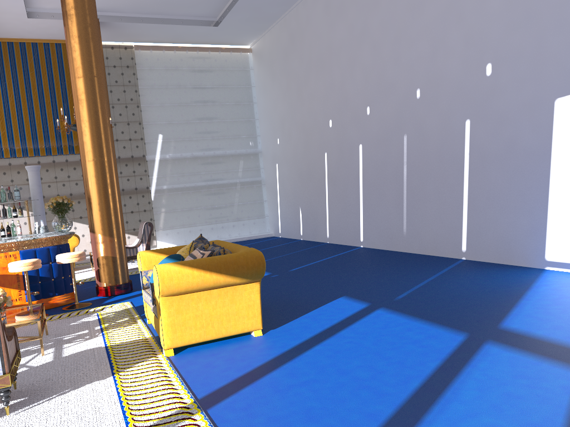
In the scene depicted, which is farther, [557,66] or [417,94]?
[417,94]

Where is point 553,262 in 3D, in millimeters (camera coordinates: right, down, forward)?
(3314, 565, 6344)

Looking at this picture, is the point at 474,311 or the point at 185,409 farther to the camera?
the point at 474,311

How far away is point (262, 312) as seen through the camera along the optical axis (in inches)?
224

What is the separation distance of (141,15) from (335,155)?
606cm

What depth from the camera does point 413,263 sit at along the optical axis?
7.86 m

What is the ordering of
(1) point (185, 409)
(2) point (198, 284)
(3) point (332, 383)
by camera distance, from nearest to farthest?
(1) point (185, 409) → (3) point (332, 383) → (2) point (198, 284)

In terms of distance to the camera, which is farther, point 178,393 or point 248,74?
point 248,74

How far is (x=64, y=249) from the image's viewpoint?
24.2 ft

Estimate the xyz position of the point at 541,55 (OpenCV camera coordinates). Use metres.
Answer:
(3.07, -2.03, 6.16)

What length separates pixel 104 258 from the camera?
7592 mm

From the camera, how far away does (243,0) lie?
11.4 metres

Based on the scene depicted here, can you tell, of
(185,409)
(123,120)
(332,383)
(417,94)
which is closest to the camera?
(185,409)

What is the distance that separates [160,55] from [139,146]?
2617 millimetres

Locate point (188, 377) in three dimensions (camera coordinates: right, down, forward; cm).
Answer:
(-83, 123, 383)

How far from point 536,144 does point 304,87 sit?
684 centimetres

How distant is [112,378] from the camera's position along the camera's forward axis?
3.95m

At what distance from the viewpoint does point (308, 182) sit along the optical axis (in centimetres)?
1254

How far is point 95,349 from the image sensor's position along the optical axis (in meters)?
4.83

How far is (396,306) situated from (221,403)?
2.60 meters

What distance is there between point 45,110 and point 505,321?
485 inches

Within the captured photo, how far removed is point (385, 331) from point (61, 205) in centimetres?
529

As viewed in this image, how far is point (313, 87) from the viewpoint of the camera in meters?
11.7
